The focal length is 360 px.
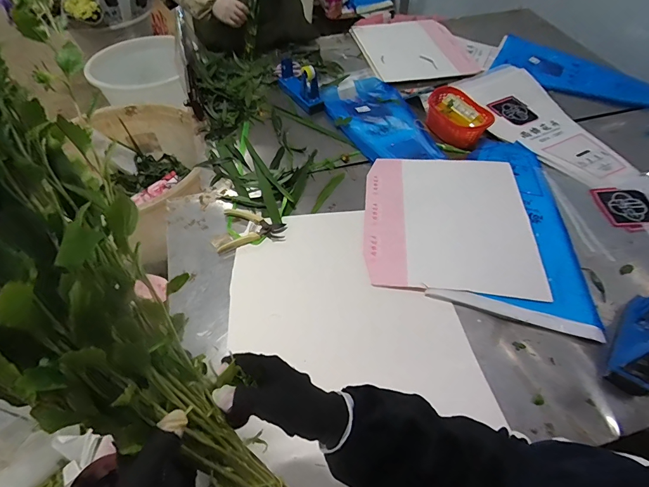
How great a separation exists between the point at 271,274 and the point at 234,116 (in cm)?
64.6

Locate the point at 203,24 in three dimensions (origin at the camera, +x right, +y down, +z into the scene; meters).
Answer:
(-0.501, -0.904, 1.468)

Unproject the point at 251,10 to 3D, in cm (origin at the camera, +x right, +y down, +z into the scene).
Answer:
(-27.4, -88.0, 134.2)

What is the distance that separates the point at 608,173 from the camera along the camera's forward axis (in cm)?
105.7

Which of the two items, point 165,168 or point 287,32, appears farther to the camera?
point 165,168

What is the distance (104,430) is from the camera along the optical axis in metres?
0.261

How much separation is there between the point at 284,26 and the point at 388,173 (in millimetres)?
897

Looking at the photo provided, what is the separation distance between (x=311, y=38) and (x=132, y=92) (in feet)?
4.060

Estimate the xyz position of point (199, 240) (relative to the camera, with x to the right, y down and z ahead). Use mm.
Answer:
(-305, -8, 865)

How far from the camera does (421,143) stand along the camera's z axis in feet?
3.666

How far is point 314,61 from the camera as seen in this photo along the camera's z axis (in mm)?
1416

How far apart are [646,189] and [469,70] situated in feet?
2.533

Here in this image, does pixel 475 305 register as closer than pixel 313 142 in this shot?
Yes

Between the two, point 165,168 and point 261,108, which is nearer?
point 261,108

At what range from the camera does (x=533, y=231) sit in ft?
2.912

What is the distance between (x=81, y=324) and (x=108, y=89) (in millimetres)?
2371

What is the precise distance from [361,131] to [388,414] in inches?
37.66

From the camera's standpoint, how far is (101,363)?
24.2 cm

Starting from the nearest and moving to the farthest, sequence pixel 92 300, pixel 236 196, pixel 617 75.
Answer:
pixel 92 300 → pixel 236 196 → pixel 617 75

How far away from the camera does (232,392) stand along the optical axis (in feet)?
1.077

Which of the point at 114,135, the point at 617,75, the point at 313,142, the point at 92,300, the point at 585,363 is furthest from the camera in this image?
the point at 114,135

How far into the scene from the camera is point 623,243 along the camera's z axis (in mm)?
909

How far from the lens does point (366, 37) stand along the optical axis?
5.174 ft
